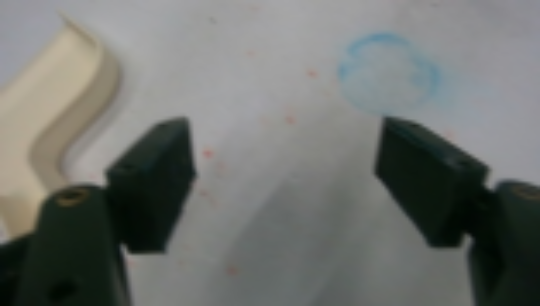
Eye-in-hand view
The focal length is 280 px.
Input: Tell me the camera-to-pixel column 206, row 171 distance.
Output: About 13.9 cm
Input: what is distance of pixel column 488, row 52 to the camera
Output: About 12.8 cm
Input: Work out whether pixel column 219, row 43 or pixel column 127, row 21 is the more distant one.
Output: Pixel column 127, row 21
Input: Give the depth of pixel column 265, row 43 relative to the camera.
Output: About 16.3 cm
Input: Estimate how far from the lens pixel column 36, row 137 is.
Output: About 15.0 cm
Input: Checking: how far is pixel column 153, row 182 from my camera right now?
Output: About 7.8 cm
